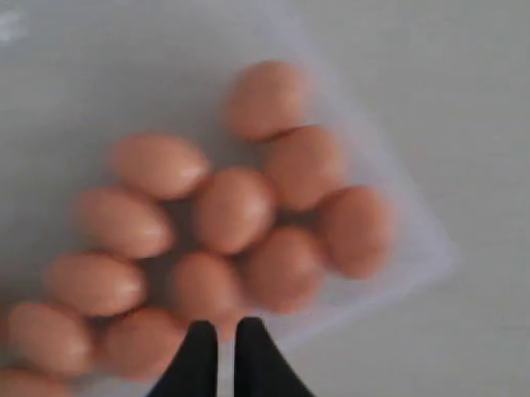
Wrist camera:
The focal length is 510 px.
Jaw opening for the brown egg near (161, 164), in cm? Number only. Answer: 5
